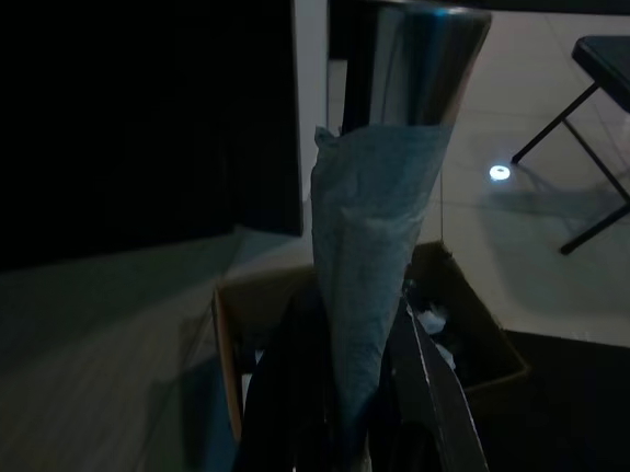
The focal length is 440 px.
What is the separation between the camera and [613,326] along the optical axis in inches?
36.64

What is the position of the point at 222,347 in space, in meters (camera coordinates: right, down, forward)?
(-0.151, 0.183, 0.712)

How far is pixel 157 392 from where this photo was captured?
2.806 feet

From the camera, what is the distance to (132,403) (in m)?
0.84

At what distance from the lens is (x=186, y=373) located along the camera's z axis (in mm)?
881

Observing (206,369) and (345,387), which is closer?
(345,387)

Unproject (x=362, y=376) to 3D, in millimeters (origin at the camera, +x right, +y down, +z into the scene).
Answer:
(7, 22, 68)

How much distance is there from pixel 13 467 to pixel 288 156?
799mm

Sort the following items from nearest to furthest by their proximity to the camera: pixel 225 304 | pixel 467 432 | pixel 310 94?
pixel 467 432, pixel 225 304, pixel 310 94

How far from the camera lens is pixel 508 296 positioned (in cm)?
100.3

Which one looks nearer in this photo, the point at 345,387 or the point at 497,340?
the point at 345,387

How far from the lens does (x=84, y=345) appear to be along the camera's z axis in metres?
0.92

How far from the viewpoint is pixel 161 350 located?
914mm

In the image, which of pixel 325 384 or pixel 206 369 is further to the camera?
pixel 206 369

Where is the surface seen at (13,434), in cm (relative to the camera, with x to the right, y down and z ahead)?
(-57.1, 37.6, 81.6)

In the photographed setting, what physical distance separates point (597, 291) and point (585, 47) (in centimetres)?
58.9

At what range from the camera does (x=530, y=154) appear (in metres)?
1.41

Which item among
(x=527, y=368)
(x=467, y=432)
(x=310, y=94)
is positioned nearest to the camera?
(x=467, y=432)

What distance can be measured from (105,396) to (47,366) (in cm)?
15.5

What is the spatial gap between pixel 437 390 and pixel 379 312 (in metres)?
0.01

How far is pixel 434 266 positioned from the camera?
0.89m

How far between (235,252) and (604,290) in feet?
2.90
